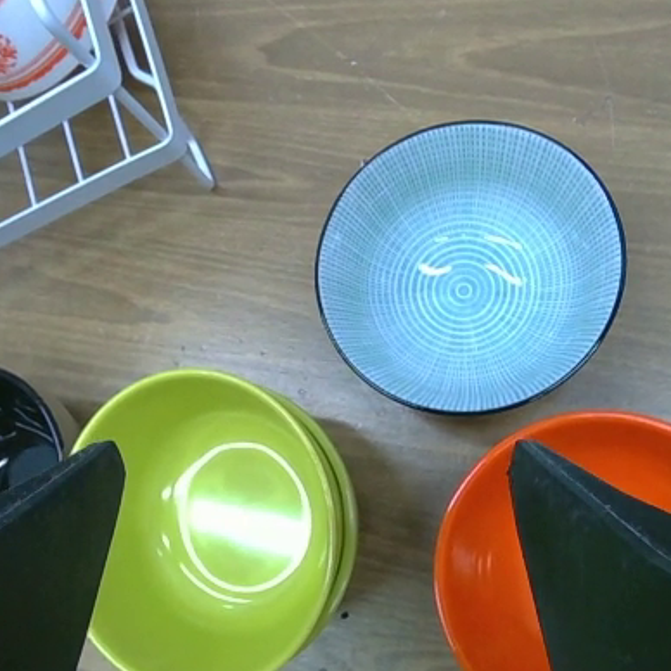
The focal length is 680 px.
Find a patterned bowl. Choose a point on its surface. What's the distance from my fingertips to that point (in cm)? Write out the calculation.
Where the fingertips would meet: pixel (312, 460), depth ≈ 14.9 cm
Patterned bowl: pixel (471, 258), depth ≈ 29.2 cm
Ahead = object depth − fingertip depth = 29.2 − 14.9 = 14.3 cm
Right of the fingertips ≈ 6.2 cm
Down from the fingertips ≈ -6.8 cm
Total distance = √(ahead² + right² + down²) = √(14.3² + 6.2² + (-6.8)²) = 17.0 cm
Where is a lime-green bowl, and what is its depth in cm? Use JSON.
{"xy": [222, 557], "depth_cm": 27.8}
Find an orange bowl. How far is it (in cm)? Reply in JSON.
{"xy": [640, 453], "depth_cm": 23.9}
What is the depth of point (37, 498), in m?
0.110
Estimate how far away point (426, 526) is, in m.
0.292
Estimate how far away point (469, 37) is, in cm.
32.6
